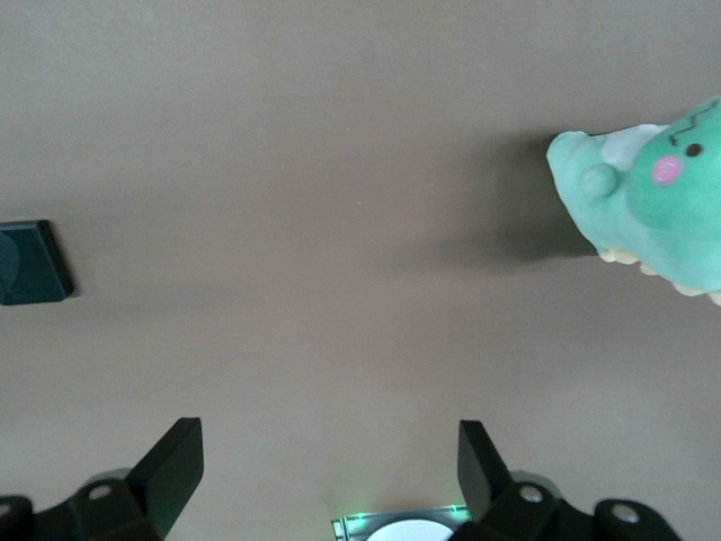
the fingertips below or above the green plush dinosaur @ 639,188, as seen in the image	Below
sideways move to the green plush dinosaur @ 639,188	Right by 19.9 centimeters
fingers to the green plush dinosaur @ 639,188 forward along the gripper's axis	14.0 centimeters
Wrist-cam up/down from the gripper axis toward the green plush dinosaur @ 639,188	Up
